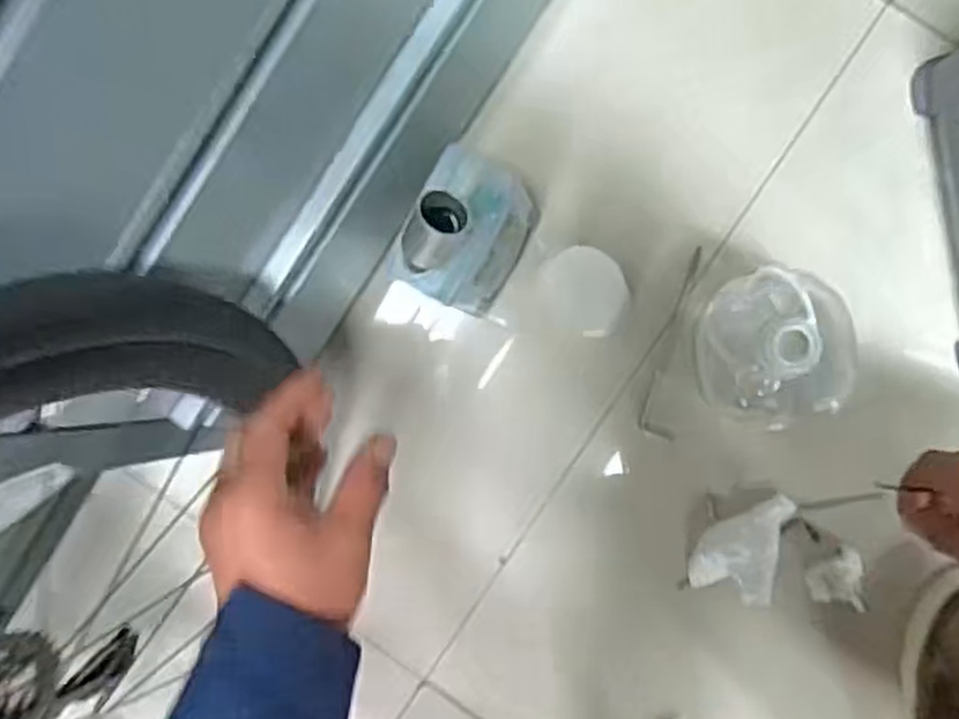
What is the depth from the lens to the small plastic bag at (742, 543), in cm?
81.6
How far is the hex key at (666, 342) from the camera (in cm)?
81.7
